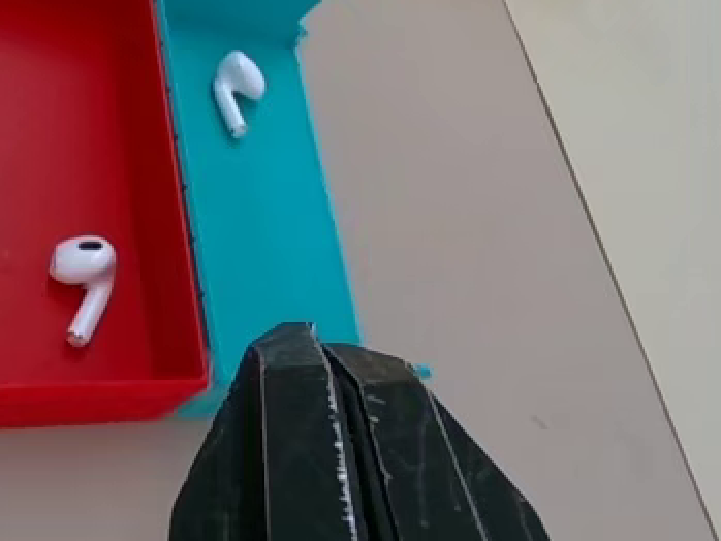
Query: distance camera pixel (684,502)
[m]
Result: 0.337 metres
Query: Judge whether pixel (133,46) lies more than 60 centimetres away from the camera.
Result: no
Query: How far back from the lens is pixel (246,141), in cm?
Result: 27.9 centimetres
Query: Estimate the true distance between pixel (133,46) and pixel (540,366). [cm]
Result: 18.9 centimetres
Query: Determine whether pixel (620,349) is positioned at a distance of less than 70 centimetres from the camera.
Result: yes
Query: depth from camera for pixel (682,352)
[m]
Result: 0.380 metres
